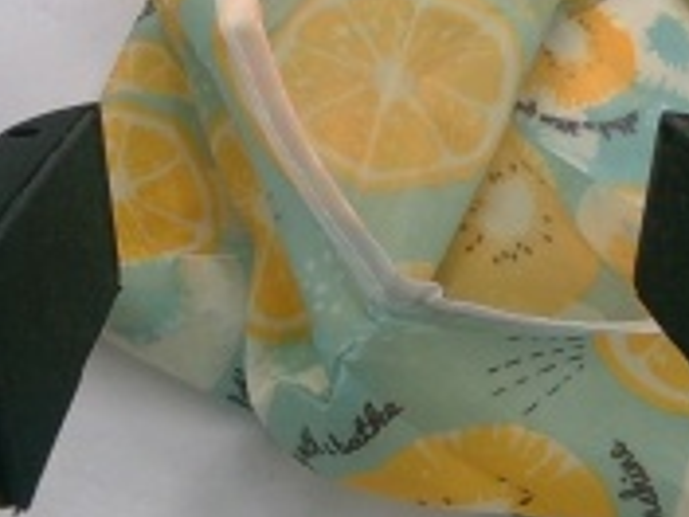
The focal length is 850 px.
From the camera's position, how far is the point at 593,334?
0.147 meters

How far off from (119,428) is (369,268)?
73 mm

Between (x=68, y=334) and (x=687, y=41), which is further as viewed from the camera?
(x=687, y=41)

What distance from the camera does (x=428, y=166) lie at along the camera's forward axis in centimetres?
16.0

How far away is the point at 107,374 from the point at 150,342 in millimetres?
20

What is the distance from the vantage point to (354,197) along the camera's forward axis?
0.154 meters

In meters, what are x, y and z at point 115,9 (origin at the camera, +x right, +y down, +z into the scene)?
(-0.063, -0.069, 0.228)

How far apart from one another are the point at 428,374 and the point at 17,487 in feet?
0.252

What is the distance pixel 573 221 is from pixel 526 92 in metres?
0.054

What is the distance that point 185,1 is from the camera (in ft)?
0.535

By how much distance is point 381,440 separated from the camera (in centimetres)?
14.9

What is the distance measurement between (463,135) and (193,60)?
0.186ft

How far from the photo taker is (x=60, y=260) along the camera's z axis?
91mm

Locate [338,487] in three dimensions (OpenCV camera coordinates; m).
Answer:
(-0.001, 0.048, 0.185)

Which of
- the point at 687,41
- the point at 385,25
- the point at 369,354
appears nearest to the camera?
the point at 369,354

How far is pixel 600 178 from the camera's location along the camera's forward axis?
22.7 centimetres

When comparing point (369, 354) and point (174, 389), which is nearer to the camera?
point (369, 354)

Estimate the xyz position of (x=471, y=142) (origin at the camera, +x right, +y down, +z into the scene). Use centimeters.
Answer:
(2.4, -2.2, 16.4)

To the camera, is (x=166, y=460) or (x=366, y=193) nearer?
(x=366, y=193)

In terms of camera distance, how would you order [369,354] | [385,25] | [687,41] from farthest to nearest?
[687,41] > [385,25] > [369,354]

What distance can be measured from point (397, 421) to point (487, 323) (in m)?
0.023

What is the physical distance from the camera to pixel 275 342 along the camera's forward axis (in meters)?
0.166

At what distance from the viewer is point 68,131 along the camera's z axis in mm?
96
